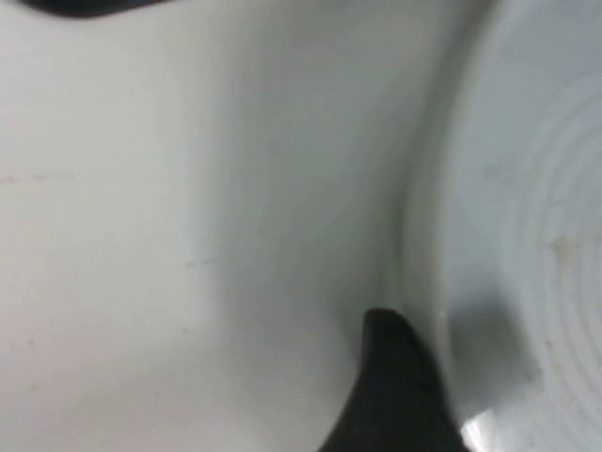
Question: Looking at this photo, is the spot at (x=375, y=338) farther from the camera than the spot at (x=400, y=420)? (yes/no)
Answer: yes

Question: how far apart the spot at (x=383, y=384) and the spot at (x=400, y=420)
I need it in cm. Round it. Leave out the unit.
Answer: 1

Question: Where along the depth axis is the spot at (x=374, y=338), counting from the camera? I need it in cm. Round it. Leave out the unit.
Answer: 10

